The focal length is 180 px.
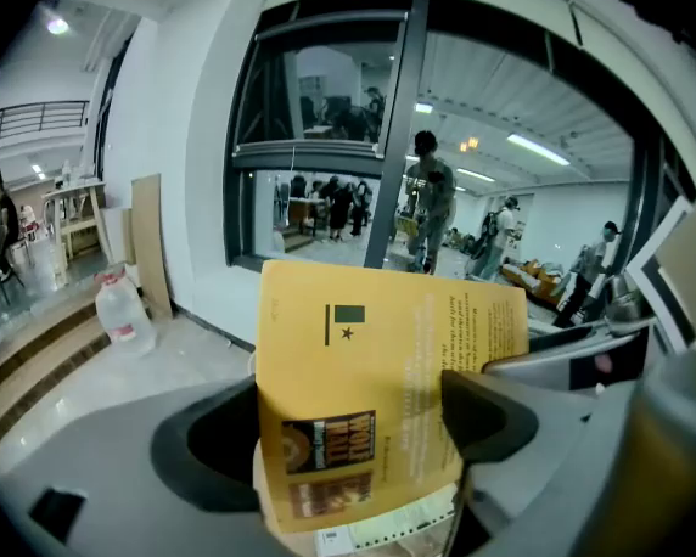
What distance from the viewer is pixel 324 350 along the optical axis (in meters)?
0.080

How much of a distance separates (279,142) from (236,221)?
551 millimetres

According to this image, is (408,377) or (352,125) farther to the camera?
(352,125)

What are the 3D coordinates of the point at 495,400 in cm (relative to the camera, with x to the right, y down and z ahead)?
(5.8, 4.8, 5.1)

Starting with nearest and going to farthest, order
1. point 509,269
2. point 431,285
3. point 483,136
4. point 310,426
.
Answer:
point 310,426, point 431,285, point 483,136, point 509,269

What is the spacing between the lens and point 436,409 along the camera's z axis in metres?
0.088

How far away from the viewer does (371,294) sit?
9.5 centimetres

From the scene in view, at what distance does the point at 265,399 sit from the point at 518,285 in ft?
16.100

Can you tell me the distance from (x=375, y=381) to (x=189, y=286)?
4.163ft

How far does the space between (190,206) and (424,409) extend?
1.135 m

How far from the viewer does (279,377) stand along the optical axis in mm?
72

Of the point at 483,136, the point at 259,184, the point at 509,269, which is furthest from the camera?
the point at 509,269

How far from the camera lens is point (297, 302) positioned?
0.082 meters

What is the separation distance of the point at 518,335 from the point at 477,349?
59 mm

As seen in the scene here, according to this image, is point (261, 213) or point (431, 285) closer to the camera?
point (431, 285)

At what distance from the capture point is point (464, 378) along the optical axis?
7.7 centimetres

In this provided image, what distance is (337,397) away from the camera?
0.077 meters

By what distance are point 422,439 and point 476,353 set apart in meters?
0.066

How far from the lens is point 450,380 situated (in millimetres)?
85

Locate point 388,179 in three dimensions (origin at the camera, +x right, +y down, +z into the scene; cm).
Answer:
(15.7, -38.9, 66.0)

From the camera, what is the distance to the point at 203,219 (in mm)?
816

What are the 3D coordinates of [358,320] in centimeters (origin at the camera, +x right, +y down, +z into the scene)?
(0.5, 2.1, 9.0)
